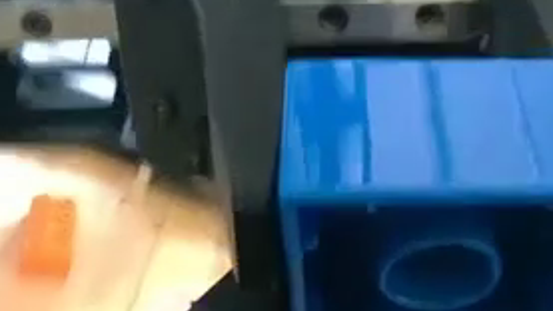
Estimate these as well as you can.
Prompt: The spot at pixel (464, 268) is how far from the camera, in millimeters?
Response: ~70mm

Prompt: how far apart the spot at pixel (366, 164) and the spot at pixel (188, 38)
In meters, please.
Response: ~0.082m

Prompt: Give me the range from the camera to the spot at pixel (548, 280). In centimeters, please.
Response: ~7.0cm

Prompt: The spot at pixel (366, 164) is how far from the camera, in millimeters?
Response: ~60mm

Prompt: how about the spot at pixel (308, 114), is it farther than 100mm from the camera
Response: nope

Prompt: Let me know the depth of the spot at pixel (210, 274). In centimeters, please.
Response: ~50.7cm

